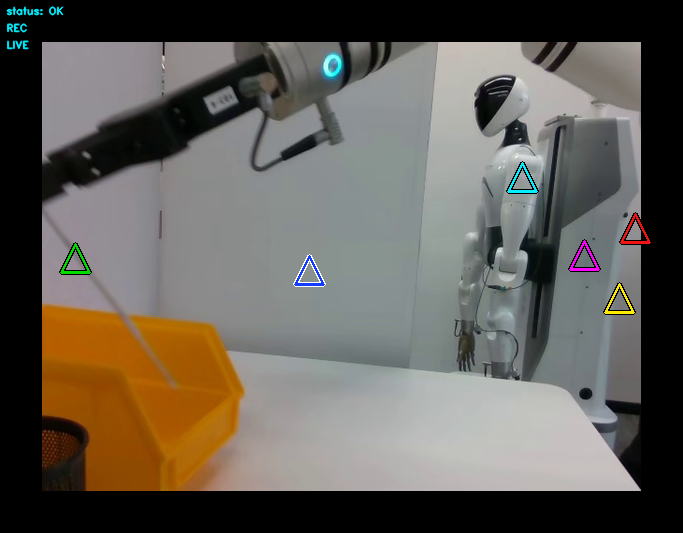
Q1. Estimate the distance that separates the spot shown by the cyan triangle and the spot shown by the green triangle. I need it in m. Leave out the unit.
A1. 1.46

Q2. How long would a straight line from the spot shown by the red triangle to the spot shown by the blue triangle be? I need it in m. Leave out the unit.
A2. 2.20

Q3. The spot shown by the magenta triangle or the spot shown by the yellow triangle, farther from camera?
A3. spot shown by the yellow triangle

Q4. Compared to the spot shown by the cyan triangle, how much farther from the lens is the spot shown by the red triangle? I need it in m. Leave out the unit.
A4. 0.77

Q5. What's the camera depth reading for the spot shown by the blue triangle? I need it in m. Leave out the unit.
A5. 0.87

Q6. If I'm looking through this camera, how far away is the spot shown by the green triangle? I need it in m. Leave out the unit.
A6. 0.67

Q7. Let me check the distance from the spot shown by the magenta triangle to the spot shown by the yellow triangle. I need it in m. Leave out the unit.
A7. 0.89

